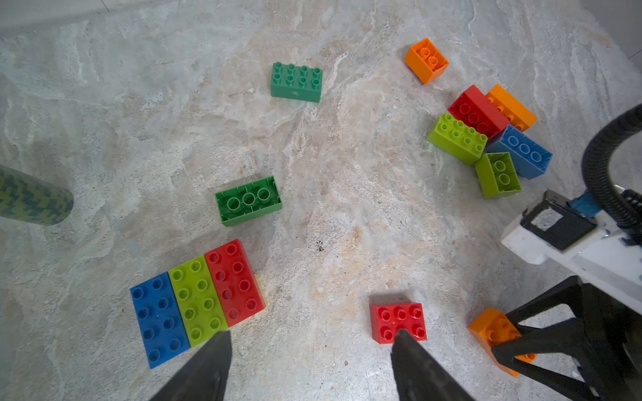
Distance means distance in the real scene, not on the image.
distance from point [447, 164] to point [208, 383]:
12 inches.
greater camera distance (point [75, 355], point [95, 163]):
Point [95, 163].
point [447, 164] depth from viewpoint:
12 inches.
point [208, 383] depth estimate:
3 inches.
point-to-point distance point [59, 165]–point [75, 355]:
7 inches.
